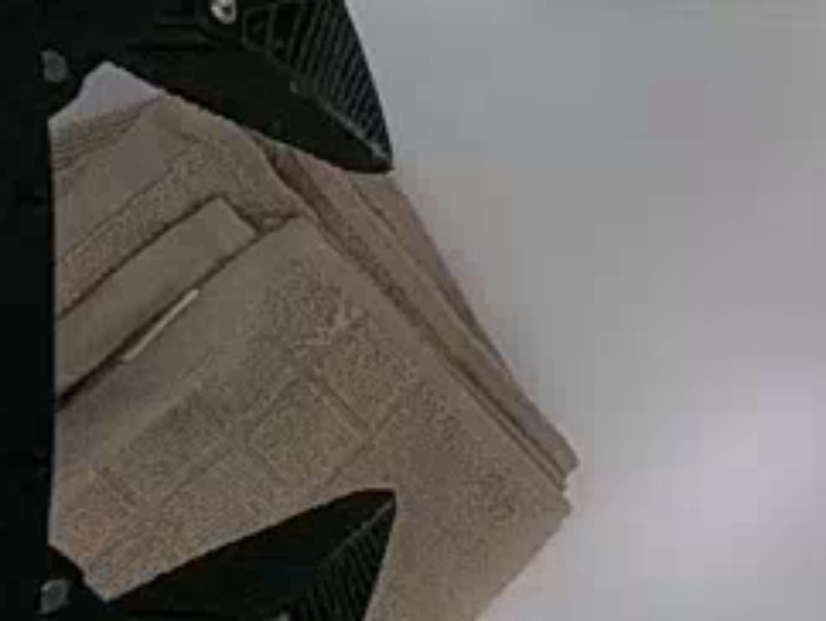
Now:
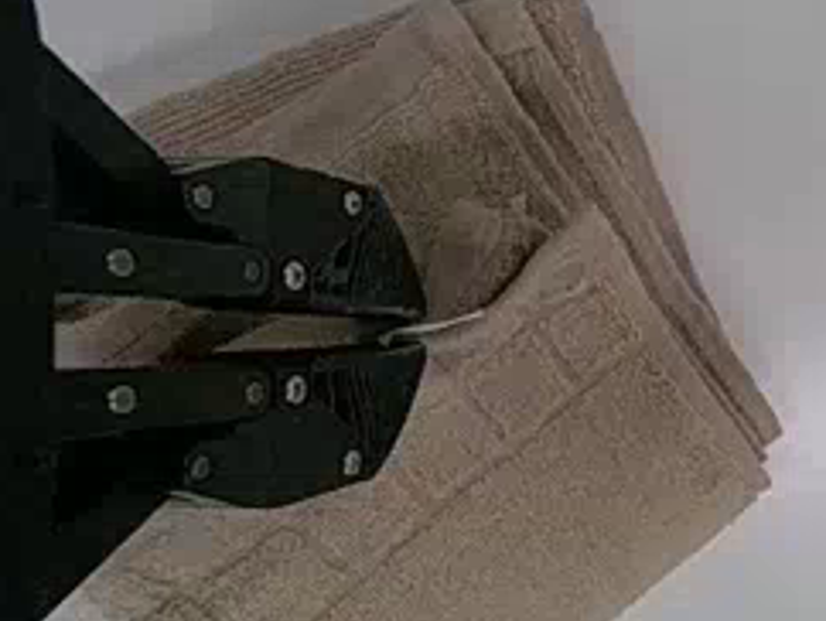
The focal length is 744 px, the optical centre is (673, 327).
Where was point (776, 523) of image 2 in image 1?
[591, 561]
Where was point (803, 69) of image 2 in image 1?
[571, 143]
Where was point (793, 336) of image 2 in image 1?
[587, 380]
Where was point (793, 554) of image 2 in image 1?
[611, 590]
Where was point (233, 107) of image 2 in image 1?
out of view
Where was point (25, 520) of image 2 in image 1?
on the gripper
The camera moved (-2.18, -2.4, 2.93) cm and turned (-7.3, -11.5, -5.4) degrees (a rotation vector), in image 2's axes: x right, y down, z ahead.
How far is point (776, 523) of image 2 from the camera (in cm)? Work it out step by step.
Match in image 1: (591, 561)
Lens distortion: small
With the camera's turn undone = (591, 561) rotated by (7.3, 11.5, 5.4) degrees = (724, 458)
Disparity in y = 458 - 523 = -65 px
Pixels from centre = 458 - 327 = 131 px
Depth = (focal length · move down - pixels from centre · move ahead) / disparity = (744 · (-2.4) - 131 · 2.93) / (-65) = (-1785.6 - 383.83) / (-65) = -2169.43 / (-65) = 33.4 cm
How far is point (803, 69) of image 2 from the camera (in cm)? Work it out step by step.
Match in image 1: (571, 143)
Lens distortion: small
With the camera's turn undone = (571, 143) rotated by (7.3, 11.5, 5.4) degrees = (743, 38)
Disparity in x = 743 - 803 = -60 px
Pixels from centre = 743 - 673 = 70 px
Depth = (focal length · move right - pixels from centre · move ahead) / disparity = (744 · (-2.18) - 70 · 2.93) / (-60) = (-1621.92 - 205.1) / (-60) = -1827.02 / (-60) = 30.5 cm
